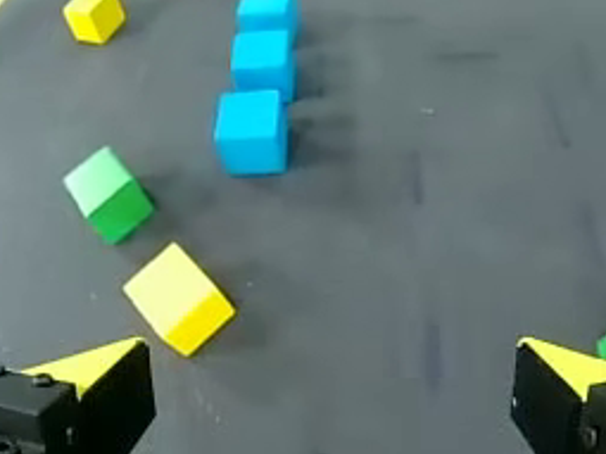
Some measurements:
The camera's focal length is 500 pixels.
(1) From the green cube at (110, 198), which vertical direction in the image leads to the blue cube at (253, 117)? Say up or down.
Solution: Up
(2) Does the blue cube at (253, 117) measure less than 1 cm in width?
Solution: No
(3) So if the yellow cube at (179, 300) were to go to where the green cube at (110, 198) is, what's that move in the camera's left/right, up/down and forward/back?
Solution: Left 4.5 cm / up 3.8 cm / forward 3.2 cm
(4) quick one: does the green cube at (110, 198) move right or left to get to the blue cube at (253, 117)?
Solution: Right
